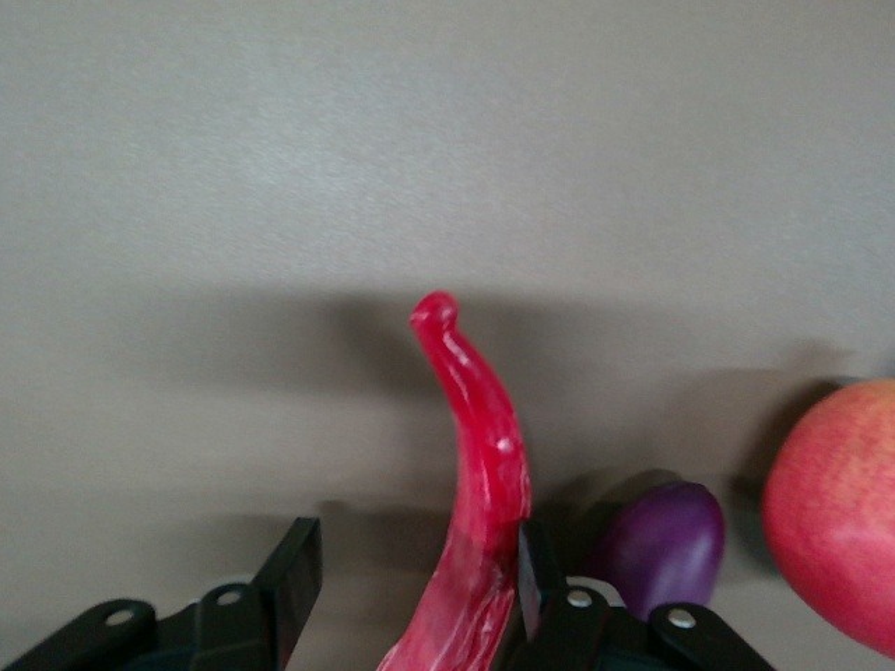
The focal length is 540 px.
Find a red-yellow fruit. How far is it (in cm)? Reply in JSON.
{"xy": [839, 503], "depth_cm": 14.9}
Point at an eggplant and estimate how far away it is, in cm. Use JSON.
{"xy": [664, 545], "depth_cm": 16.0}
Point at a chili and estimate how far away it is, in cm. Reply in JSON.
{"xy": [476, 462], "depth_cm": 15.3}
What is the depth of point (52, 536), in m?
0.161
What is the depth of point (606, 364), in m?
0.170
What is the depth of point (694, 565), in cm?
15.8
